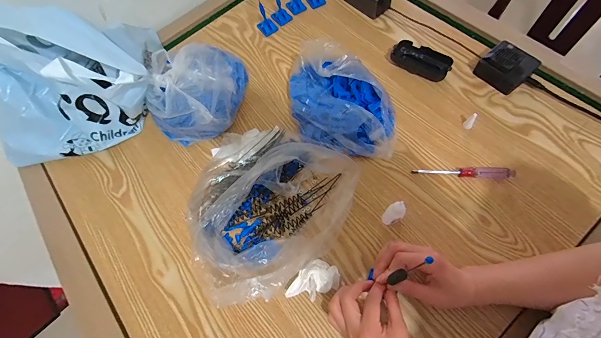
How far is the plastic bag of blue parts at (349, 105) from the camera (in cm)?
51.1
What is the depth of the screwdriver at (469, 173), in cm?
48.6
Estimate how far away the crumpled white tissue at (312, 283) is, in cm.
43.6
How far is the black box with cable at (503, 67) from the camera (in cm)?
53.9
